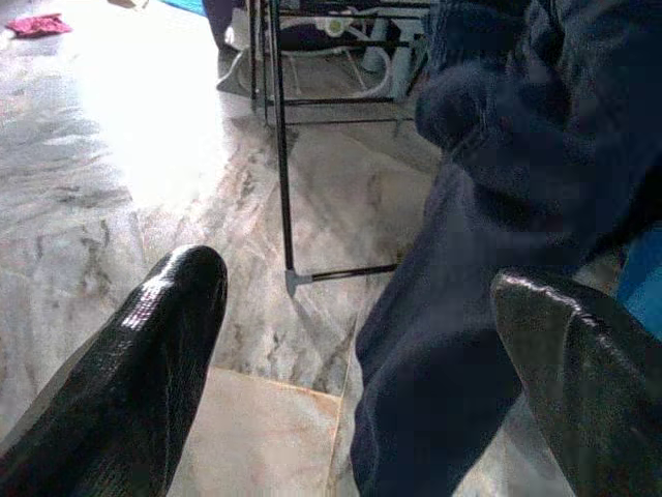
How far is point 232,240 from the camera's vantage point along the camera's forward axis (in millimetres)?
999

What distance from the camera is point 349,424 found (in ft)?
2.444

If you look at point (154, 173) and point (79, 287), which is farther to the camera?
point (154, 173)

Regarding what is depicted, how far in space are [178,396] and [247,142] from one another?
4.136 feet

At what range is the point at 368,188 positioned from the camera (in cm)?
118.1

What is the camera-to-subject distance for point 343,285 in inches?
37.12

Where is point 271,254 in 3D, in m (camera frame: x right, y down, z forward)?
(-0.149, 0.016, 0.983)

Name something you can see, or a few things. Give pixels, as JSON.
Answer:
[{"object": "navy cloth", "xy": [498, 186]}]

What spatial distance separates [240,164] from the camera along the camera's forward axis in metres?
1.191

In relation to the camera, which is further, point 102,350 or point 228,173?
point 228,173

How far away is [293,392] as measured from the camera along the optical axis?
77.2 cm

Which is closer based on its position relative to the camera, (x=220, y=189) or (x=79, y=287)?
(x=79, y=287)

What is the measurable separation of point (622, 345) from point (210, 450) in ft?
2.462

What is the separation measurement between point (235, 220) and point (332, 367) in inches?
17.63

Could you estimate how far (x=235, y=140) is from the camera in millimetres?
1263

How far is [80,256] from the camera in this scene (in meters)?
0.930

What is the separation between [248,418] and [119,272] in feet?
1.430

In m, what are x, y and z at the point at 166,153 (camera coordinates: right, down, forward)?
(-0.481, -0.264, 1.194)
